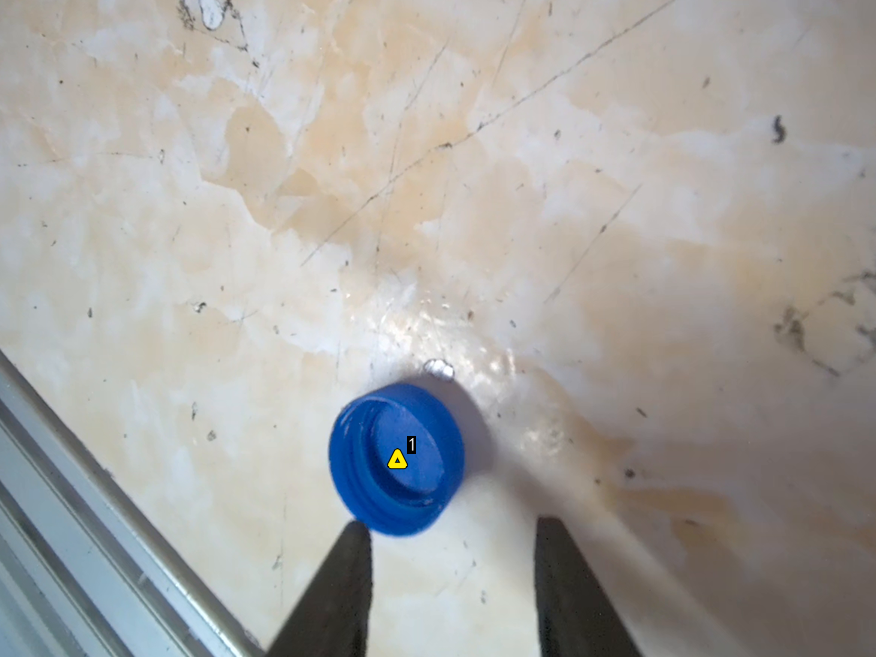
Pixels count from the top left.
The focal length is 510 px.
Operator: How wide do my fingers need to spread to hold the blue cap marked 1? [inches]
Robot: around 1.3 inches
